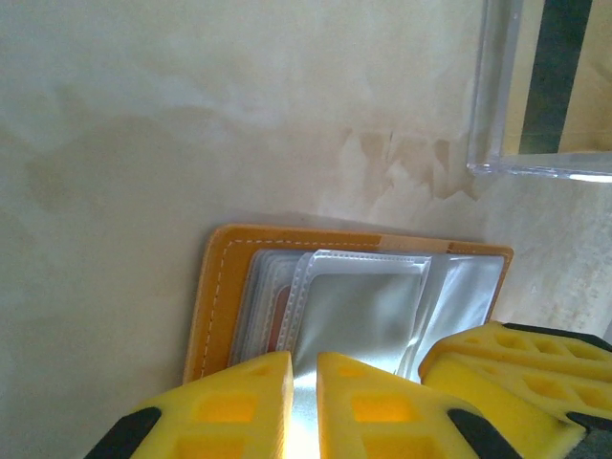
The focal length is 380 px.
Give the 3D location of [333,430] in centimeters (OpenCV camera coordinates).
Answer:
(0.5, 3.2, 6.1)

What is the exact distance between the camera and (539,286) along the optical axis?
0.258 metres

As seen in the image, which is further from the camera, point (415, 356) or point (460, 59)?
point (415, 356)

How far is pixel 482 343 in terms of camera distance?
124 mm

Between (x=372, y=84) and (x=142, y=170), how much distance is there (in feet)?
0.204

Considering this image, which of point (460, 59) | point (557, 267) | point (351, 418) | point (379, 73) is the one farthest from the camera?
point (557, 267)

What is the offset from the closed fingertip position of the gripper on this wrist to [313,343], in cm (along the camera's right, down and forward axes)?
(0.3, -0.4, 1.0)

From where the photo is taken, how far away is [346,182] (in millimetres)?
103

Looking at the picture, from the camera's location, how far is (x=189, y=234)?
3.09 inches

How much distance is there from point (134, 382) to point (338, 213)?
6.5cm

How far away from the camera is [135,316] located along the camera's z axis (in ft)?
0.251

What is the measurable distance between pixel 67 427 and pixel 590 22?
0.564 ft

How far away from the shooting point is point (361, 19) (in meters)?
0.089

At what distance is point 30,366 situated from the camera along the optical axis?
67mm

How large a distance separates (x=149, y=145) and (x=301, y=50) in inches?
1.53

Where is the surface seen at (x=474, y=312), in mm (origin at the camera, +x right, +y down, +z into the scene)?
(79, 36, 169)

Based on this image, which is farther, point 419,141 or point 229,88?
point 419,141

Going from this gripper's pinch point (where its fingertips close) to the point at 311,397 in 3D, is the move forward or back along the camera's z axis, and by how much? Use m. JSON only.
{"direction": "forward", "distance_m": 0.018}

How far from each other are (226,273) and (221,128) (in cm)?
3.1

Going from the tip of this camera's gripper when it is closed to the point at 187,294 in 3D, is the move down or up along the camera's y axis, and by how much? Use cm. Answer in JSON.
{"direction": "up", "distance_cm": 2.1}

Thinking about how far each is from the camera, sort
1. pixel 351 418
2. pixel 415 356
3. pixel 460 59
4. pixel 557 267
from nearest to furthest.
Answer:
pixel 351 418 → pixel 460 59 → pixel 415 356 → pixel 557 267

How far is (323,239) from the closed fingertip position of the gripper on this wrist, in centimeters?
3.3

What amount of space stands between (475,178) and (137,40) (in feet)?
0.431

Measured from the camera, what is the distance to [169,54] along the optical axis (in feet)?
0.213

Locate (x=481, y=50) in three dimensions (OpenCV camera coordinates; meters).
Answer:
(0.060, -0.060, 0.123)

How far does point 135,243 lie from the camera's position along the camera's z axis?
7.2 cm

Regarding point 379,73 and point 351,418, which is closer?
point 351,418
